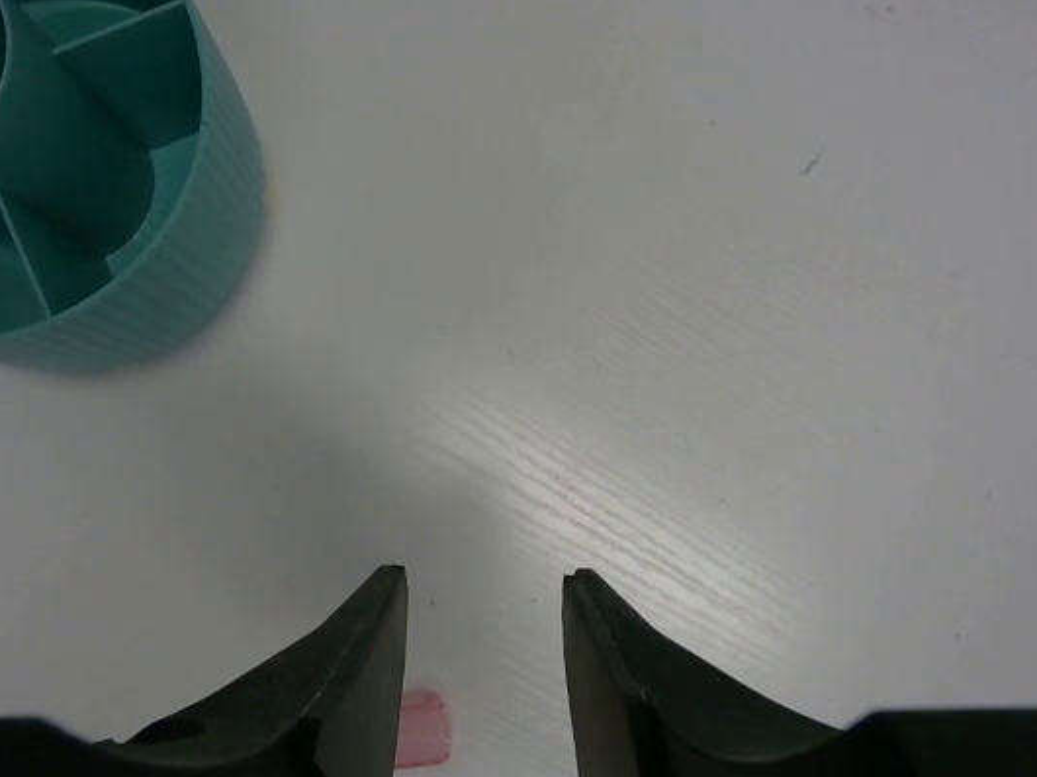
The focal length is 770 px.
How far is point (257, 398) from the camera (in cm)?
31.6
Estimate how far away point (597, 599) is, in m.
0.123
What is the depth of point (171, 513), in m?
0.313
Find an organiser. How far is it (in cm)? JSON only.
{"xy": [53, 190], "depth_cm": 23.8}
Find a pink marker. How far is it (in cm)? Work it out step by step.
Location: (425, 729)
Endpoints: (422, 767), (431, 689)
Span in pixels = √((431 - 422)² + (767 - 689)²) = 79 px
Real span ≈ 3.0 cm
Distance = focal length × real span / span in pixels = 770 × 3.0 / 79 = 29.2 cm
